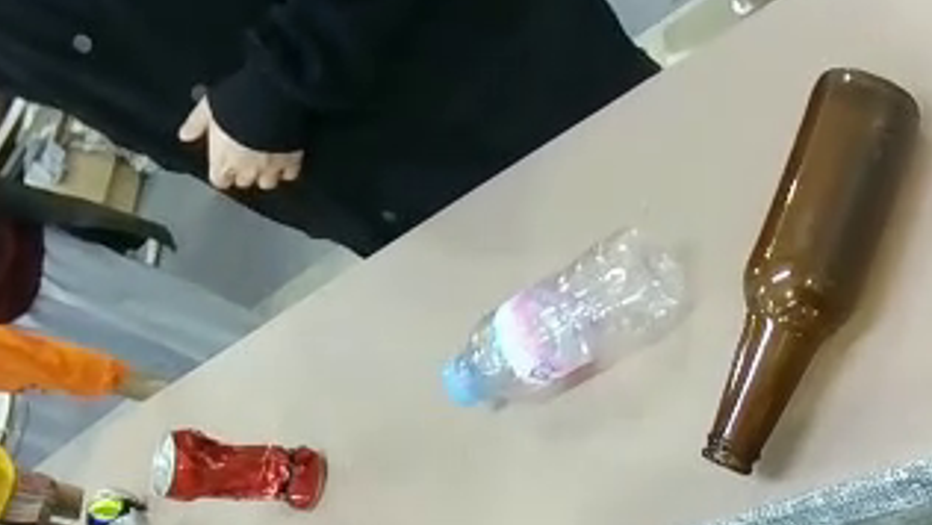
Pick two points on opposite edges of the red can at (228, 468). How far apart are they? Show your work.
Real size ~ 13.3 cm
Edge pixels: (155, 463), (326, 476)
Apparent size = sqrt((326 - 155)**2 + (476 - 463)**2) = 171 px
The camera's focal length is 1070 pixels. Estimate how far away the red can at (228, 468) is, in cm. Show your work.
Depth = focal length * real size / apparent size = 1070 * 13.3 / 171 = 83.2 cm
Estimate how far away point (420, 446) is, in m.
0.739
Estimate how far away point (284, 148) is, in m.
0.811
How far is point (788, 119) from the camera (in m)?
0.558
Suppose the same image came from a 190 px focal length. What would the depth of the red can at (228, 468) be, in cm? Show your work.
Depth = focal length * real size / apparent size = 190 * 13.3 / 171 = 14.8 cm
